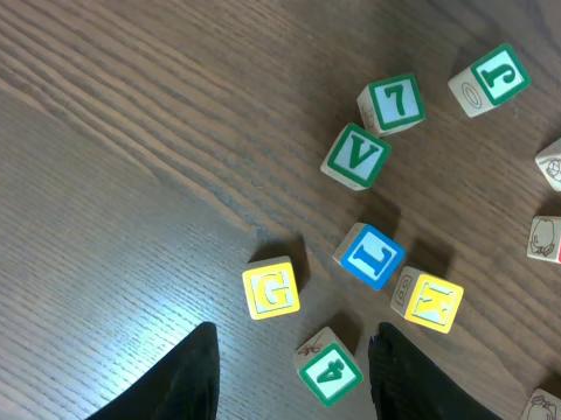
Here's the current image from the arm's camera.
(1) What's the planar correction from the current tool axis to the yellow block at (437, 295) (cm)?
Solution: 9.0 centimetres right; 7.6 centimetres down.
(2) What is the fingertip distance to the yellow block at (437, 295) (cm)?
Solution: 16.4 centimetres.
